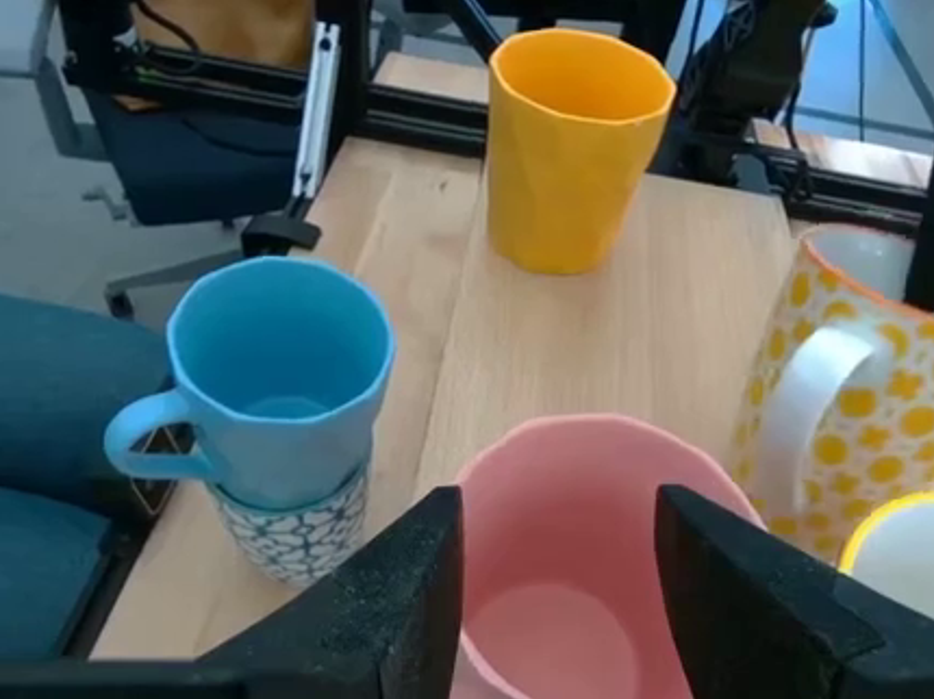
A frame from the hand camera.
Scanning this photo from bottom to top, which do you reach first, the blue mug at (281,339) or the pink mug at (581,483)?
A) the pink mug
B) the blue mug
A

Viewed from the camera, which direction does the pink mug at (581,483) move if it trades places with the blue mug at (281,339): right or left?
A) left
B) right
A

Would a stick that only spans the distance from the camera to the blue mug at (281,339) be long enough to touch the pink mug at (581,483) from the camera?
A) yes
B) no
A

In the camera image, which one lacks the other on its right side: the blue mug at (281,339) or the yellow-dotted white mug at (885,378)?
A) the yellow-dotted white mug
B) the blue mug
A

